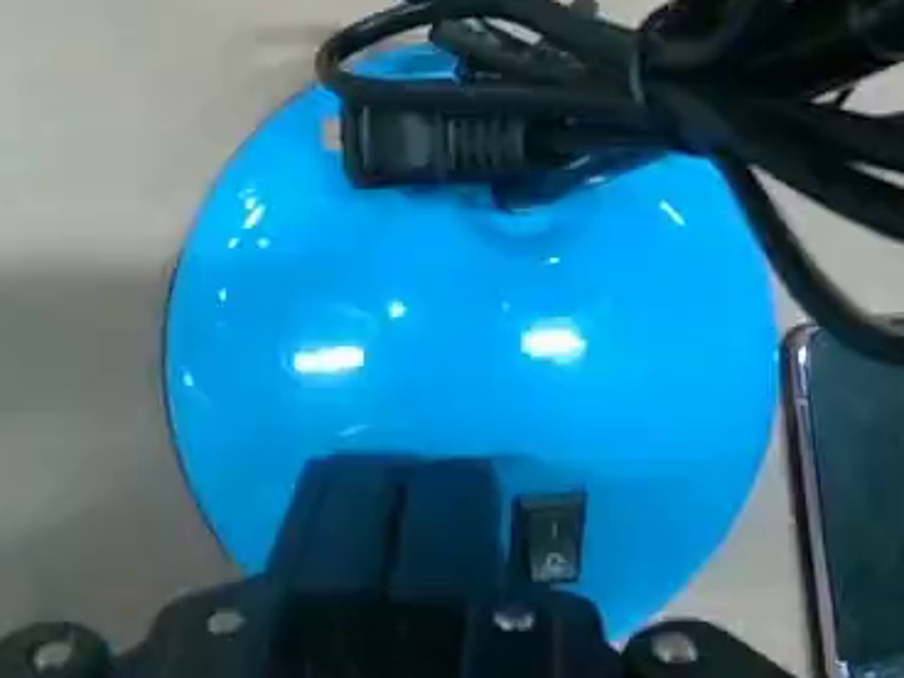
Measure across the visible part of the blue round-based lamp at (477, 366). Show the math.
Physical span: about 13.9 cm
Edges: (168, 307), (771, 422)
Span in pixels = sqrt((771 - 168)^2 + (422 - 307)^2) = 614 px
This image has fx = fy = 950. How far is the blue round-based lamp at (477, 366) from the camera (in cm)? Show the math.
Distance = focal length * physical span / span in pixels = 950 * 13.9 / 614 = 21.5 cm
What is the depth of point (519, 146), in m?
0.145
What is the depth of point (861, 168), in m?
0.090
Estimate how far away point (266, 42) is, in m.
0.211
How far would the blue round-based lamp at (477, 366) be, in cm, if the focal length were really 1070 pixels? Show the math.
Distance = focal length * physical span / span in pixels = 1070 * 13.9 / 614 = 24.2 cm
